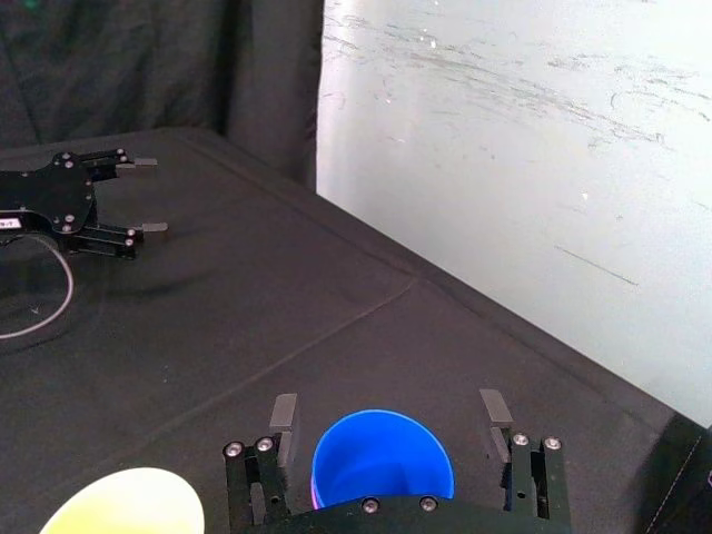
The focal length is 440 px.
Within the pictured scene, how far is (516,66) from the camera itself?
62.0cm

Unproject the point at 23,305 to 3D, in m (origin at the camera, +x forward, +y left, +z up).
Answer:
(0.386, 0.299, -0.028)

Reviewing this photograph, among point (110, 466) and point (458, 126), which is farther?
point (458, 126)

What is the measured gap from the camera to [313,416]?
0.324 m

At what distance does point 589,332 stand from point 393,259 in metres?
0.364

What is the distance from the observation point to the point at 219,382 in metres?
0.341

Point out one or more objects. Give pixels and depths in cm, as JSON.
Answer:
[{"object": "blue cup", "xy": [382, 460], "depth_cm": 24.6}]

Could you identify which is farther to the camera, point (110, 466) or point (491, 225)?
point (491, 225)

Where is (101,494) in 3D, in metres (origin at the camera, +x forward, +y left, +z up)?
(0.188, 0.112, -0.096)

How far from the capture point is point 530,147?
25.29 inches

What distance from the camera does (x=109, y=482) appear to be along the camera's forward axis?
189mm

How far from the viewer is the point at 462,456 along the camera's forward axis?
30.8 centimetres

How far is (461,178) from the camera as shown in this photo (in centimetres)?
75.4

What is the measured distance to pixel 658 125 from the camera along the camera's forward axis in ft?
1.692

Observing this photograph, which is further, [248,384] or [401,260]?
[401,260]

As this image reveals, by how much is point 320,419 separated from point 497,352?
174 millimetres

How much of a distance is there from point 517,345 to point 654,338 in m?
0.317

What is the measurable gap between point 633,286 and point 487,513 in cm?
58.7
